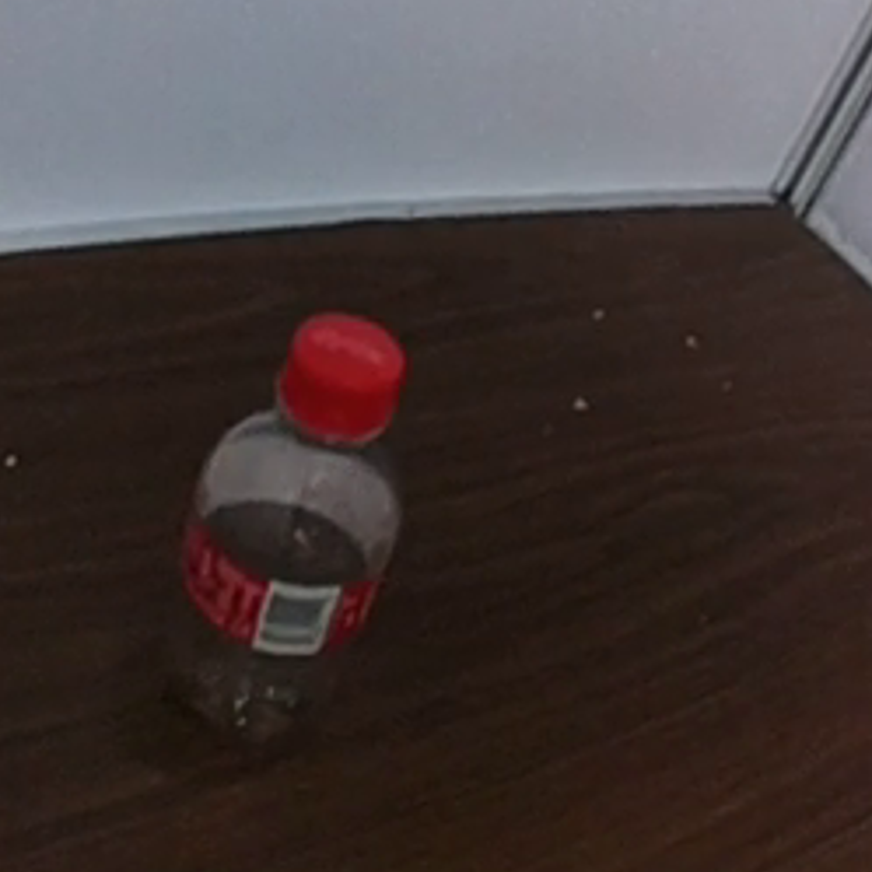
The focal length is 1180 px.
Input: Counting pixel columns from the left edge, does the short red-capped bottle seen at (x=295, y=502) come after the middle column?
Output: no
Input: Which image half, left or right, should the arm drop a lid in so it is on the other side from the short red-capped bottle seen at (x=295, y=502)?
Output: right
